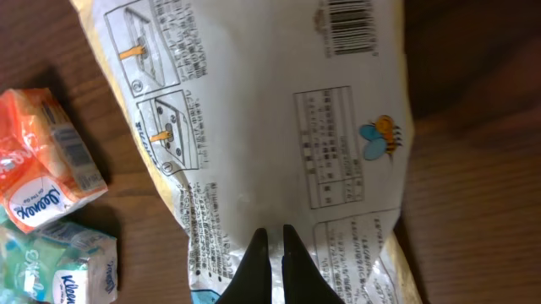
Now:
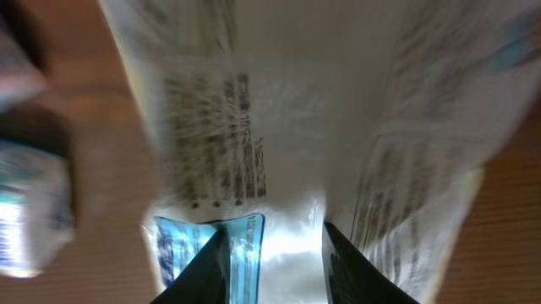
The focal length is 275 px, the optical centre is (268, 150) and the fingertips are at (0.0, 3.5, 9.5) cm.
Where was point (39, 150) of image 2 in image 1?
[100, 233]
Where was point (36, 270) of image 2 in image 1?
out of view
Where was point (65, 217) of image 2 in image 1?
[114, 282]
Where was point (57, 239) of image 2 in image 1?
[107, 298]
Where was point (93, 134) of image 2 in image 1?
[136, 223]
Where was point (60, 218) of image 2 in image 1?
[111, 282]
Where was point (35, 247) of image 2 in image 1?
[91, 302]
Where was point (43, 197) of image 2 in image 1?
[101, 266]
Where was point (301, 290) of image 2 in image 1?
out of view
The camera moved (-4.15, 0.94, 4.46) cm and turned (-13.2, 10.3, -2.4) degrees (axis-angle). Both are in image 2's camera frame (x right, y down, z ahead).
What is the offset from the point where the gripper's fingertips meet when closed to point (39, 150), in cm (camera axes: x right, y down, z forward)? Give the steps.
In image 1: (100, 233)
Lens distortion: small
Corrected for the turn = (100, 233) rotated by (13.2, -10.3, 2.4) degrees = (30, 165)
Parallax in y = 165 - 150 = 15 px
Pixels from centre = 165 - 150 = 15 px
Depth = (focal length · move down - pixels from centre · move ahead) / parallax = (275 · 0.94 - 15 · 4.46) / 15 = (258.5 - 66.9) / 15 = 191.6 / 15 = 12.8 cm
Right of the camera = (x - centre x) · depth / focal length = (39 - 268) · 12.8 / 275 = -10.7 cm
Down from the camera = (y - centre y) · depth / focal length = (150 - 150) · 12.8 / 275 = 0.0 cm
From the fingertips = (right, down, depth) - fingertips = (-10.7, 0.0, 12.8) - (0.0, 3.5, 9.5) = (-10.7, -3.5, 3.3) cm
Is that point where the fingertips would close? no
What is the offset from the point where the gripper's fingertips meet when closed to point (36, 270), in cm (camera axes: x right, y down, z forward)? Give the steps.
In image 1: out of view, so can't triangulate
Depth by eye ≈ 12.2 cm
Right of the camera = (x - centre x) · depth / focal length = (36 - 268) · 12.2 / 275 = -10.3 cm
Down from the camera = (y - centre y) · depth / focal length = (270 - 150) · 12.2 / 275 = 5.3 cm
From the fingertips = (right, down, depth) - fingertips = (-10.3, 5.3, 12.2) - (0.0, 3.5, 9.5) = (-10.3, 1.8, 2.7) cm
Is that point where the fingertips would close? no
